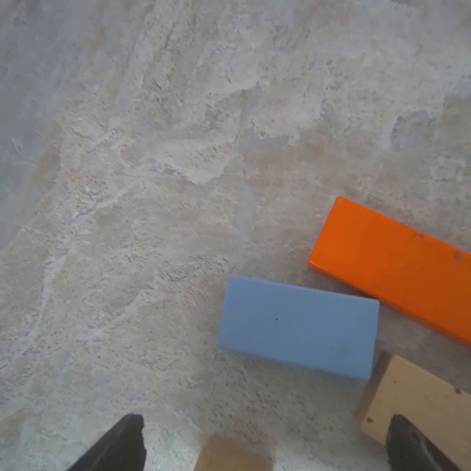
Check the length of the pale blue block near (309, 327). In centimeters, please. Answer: It comes to about 6.2 centimetres.
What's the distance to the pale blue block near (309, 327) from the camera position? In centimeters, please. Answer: Roughly 11.4 centimetres.
